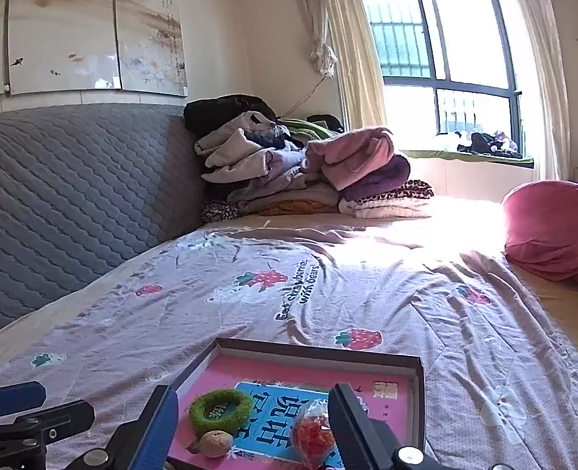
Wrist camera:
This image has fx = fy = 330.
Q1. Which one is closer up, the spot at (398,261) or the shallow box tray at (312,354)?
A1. the shallow box tray at (312,354)

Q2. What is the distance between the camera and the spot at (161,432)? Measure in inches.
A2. 3.4 in

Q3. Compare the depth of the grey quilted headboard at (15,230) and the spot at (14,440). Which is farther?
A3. the grey quilted headboard at (15,230)

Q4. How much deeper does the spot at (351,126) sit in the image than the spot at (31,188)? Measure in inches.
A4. 74.1 in

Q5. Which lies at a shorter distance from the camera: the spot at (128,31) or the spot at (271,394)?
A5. the spot at (271,394)

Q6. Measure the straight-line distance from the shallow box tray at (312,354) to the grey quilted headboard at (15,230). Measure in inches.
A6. 30.9 in

